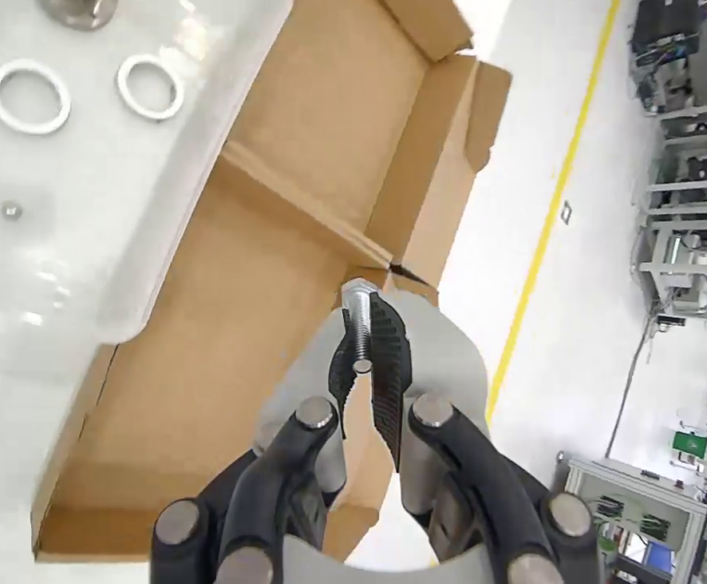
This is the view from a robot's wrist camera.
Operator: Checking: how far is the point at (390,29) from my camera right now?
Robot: Around 49.2 cm
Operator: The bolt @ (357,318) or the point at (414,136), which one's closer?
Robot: The bolt @ (357,318)
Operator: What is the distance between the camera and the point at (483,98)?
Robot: Around 56.4 cm
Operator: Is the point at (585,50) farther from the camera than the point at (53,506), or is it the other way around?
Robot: The point at (585,50)
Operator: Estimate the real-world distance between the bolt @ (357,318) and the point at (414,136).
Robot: Around 44.0 cm
